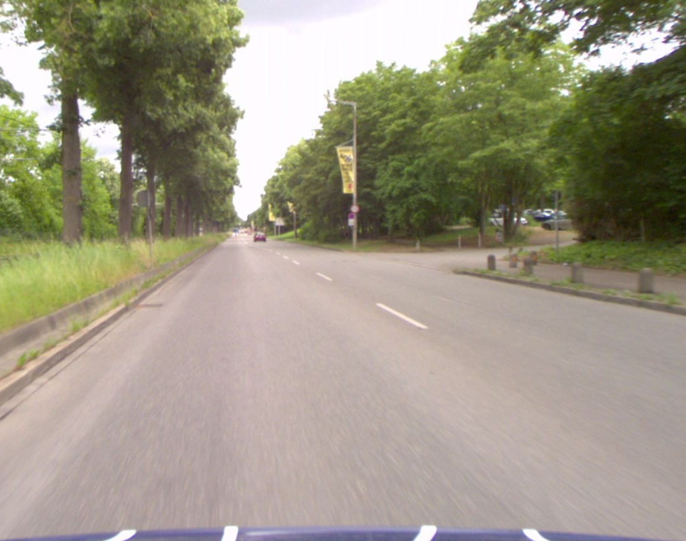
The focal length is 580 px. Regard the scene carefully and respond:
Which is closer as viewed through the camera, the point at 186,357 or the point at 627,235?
the point at 186,357

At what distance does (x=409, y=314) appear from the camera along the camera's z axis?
39.4 ft

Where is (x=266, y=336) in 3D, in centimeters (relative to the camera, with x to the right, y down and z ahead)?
(-133, 106, 947)

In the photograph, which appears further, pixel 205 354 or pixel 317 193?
pixel 317 193

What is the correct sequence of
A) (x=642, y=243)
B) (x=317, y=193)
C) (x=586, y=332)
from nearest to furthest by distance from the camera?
(x=586, y=332)
(x=642, y=243)
(x=317, y=193)

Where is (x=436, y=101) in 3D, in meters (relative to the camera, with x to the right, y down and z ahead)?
(5.65, -11.10, 39.47)

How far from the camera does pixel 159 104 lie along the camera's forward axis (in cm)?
1583

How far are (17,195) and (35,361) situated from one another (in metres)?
45.5

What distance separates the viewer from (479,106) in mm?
41056

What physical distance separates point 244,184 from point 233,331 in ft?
165

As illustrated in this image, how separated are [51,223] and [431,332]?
5431cm

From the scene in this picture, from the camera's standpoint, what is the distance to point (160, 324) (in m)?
10.4

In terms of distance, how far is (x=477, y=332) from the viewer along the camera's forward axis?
32.6 ft

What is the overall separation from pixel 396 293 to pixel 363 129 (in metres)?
32.7

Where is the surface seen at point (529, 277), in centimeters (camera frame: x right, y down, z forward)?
(517, 15, 1853)

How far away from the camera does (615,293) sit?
15.2 meters

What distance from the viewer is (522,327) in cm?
1060

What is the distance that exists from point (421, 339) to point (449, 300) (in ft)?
17.3

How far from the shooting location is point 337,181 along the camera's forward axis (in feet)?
162

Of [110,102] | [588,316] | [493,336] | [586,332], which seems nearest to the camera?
[493,336]

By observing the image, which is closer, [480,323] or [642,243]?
[480,323]

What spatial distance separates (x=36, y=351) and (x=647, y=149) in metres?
19.1

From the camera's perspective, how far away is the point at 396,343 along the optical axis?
891cm
